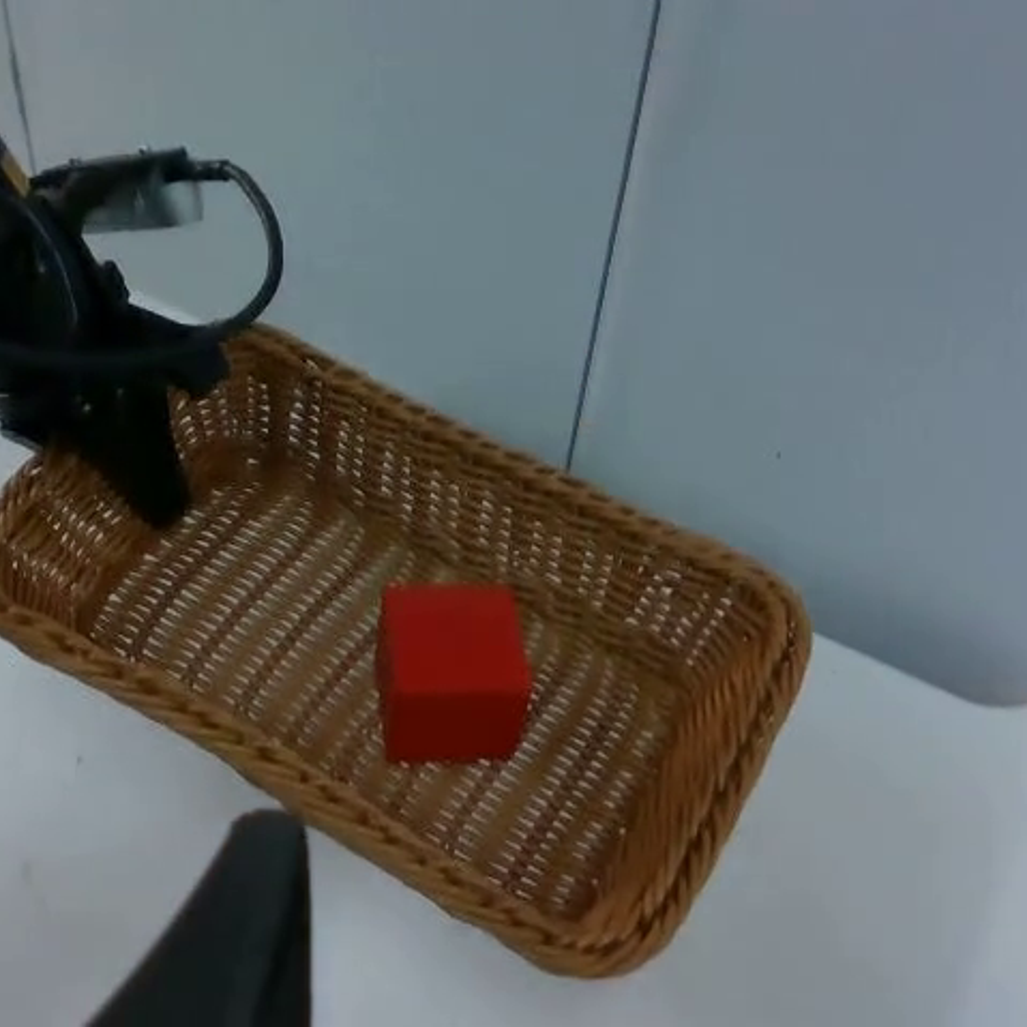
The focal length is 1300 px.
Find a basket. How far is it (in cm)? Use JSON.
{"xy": [228, 624], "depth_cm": 65.8}
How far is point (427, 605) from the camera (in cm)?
60.2
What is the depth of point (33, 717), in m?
0.644
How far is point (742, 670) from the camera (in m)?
0.572
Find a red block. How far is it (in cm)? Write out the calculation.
Position in the image: (451, 667)
Opposite edges: (453, 586), (453, 760)
Size in pixels = 760 - 586 = 174 px
Actual size ~ 8.0 cm
Depth = focal length * actual size / size in pixels = 1300 * 8.0 / 174 = 59.8 cm
